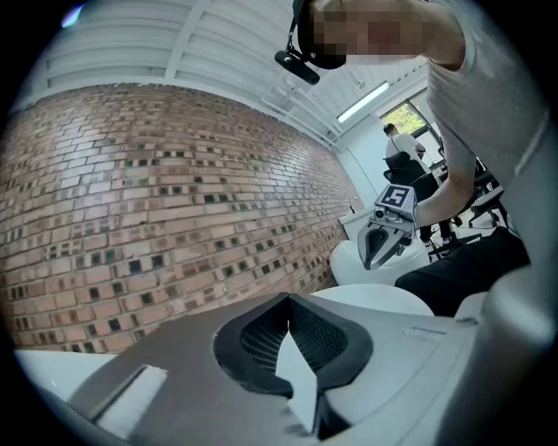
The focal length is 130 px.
Of the spot at pixel column 261, row 110 and the spot at pixel column 259, row 294, the one nearer the lens is the spot at pixel column 259, row 294.
The spot at pixel column 302, row 126 sits 193 cm from the camera.
Between the spot at pixel column 166, row 188 and the spot at pixel column 278, row 110, the nearer to the camera turns out to be the spot at pixel column 166, row 188.
The estimated distance from the spot at pixel column 278, row 110 to the spot at pixel column 166, row 188 is 187 cm.
The spot at pixel column 331, row 158 has a depth from the camera of 243 cm.
The estimated depth of the spot at pixel column 220, row 107 from the camera is 93 cm.
The spot at pixel column 220, row 107 lies at a distance from the spot at pixel column 302, row 126 of about 148 cm.
